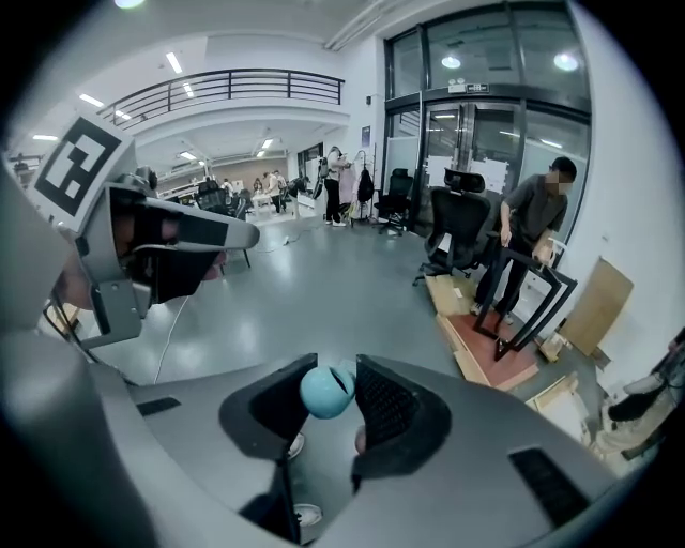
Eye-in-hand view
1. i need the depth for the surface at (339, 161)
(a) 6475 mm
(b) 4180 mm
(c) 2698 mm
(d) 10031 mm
(c) 2698 mm
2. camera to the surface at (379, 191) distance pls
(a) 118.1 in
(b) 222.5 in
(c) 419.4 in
(a) 118.1 in
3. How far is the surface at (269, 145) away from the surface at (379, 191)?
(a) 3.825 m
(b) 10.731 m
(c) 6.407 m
(a) 3.825 m
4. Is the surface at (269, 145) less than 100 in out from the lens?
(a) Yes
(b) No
(b) No
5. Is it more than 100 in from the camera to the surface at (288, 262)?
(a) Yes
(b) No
(b) No
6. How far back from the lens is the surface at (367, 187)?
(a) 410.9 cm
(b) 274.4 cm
(b) 274.4 cm
